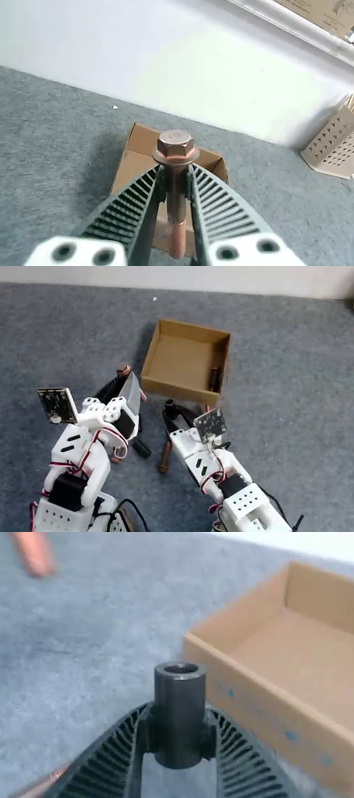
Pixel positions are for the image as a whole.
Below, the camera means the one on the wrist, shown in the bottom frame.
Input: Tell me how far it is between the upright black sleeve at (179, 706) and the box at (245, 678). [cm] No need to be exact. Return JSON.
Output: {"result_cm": 9}
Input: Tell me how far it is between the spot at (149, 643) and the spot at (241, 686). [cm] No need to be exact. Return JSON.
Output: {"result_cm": 13}
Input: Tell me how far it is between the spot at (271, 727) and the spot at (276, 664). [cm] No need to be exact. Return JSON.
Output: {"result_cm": 8}
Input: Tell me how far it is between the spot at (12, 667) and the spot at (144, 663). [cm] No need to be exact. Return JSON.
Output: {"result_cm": 12}
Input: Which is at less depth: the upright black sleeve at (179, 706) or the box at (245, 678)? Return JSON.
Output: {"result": "upright black sleeve"}
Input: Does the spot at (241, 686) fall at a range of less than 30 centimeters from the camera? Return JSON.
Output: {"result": true}
